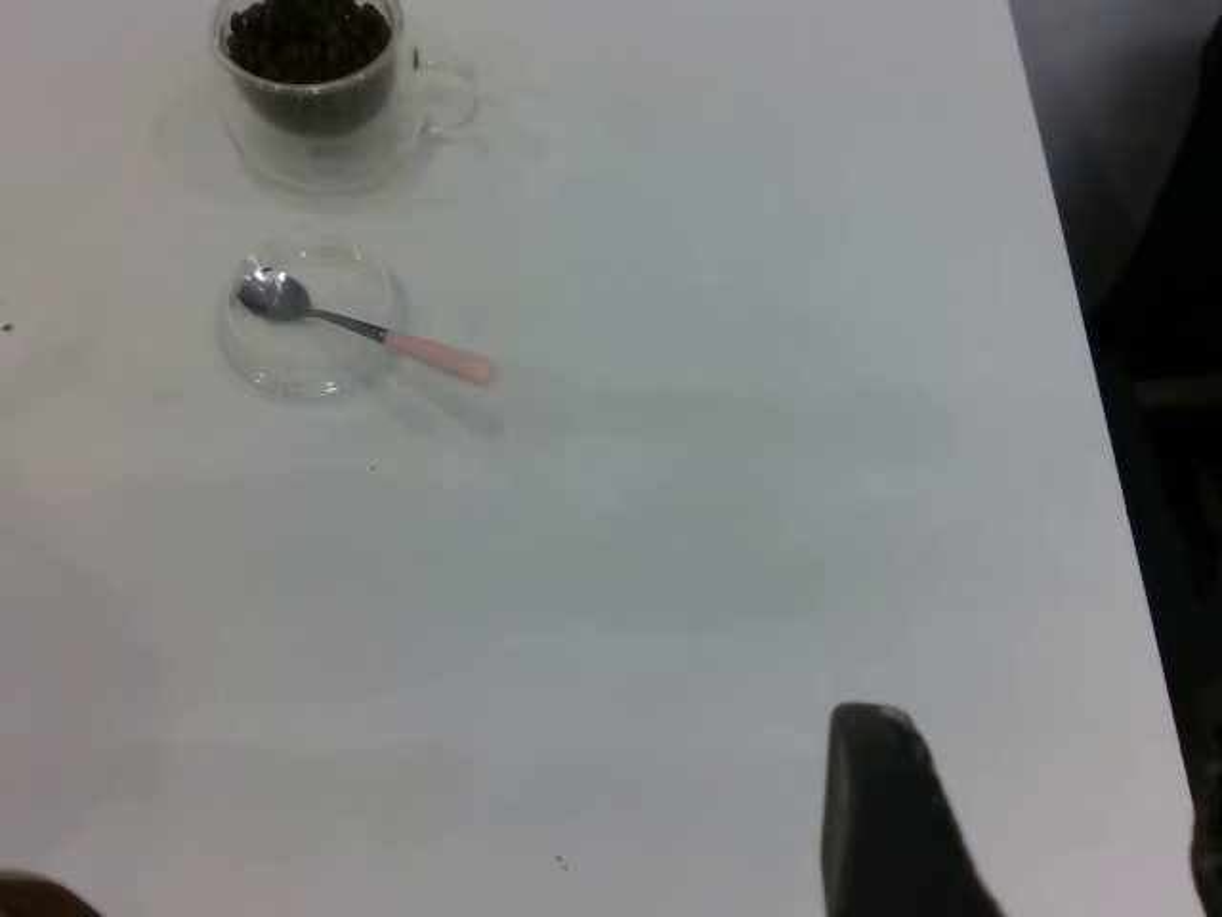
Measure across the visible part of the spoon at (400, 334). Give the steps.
Physical size ≈ 12.6 cm
Endpoints: (239, 284), (491, 362)
Size in pixels = √((491 − 239)² + (362 − 284)²) = 264 px
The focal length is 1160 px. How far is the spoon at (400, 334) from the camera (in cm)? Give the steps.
Depth = focal length × physical size ÷ size in pixels = 1160 × 12.6 ÷ 264 = 55.4 cm
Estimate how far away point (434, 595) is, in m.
0.489
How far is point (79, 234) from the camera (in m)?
0.567
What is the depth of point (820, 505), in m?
0.520
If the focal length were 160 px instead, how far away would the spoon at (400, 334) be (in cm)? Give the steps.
Depth = focal length × physical size ÷ size in pixels = 160 × 12.6 ÷ 264 = 7.6 cm
